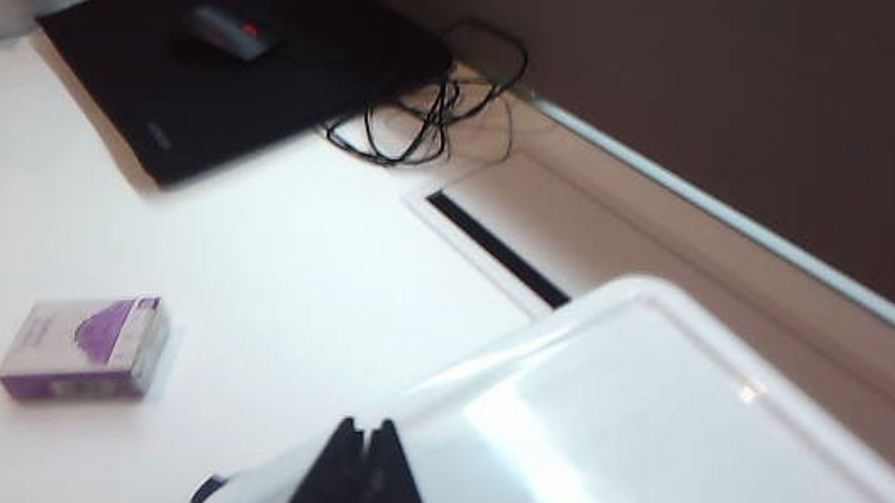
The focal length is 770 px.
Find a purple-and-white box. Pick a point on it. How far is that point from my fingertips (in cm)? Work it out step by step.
Where the fingertips would meet: at (370, 451), depth: about 9.6 cm
Purple-and-white box: at (77, 348), depth: about 42.5 cm
Ahead = object depth - fingertip depth = 42.5 - 9.6 = 32.9 cm
Right of the fingertips: about -19.1 cm
Down from the fingertips: about 7.1 cm
Straight-line distance = sqrt(ahead^2 + right^2 + down^2) = sqrt(32.9^2 + (-19.1)^2 + 7.1^2) = 38.7 cm
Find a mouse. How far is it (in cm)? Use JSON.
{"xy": [216, 26], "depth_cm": 71.1}
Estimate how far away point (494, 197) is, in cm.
55.8
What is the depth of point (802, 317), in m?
0.451
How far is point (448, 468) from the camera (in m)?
0.211
